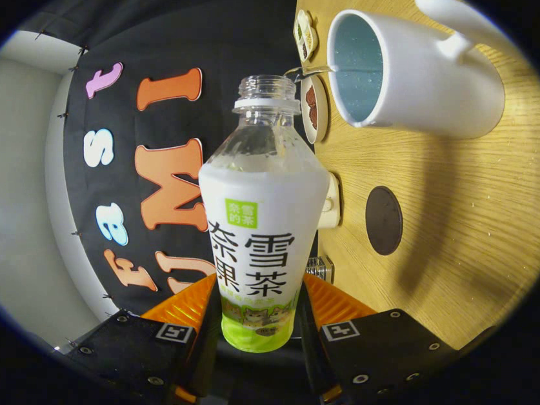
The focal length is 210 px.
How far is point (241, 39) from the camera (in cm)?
61.0
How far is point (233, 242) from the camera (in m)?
0.09
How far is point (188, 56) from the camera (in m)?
0.64
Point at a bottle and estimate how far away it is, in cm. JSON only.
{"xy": [263, 216], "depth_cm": 7.8}
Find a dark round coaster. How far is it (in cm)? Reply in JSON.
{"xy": [383, 220], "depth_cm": 23.7}
